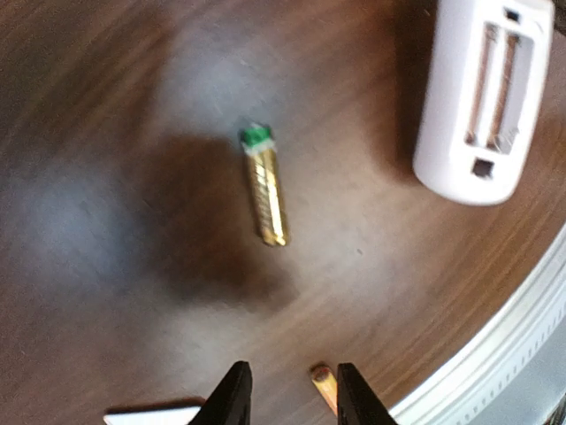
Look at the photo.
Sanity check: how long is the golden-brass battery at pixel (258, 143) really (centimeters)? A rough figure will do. That's around 4 cm.
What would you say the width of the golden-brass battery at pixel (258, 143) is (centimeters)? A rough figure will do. Just about 1 cm.
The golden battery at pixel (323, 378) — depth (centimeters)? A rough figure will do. It's 13 cm away.
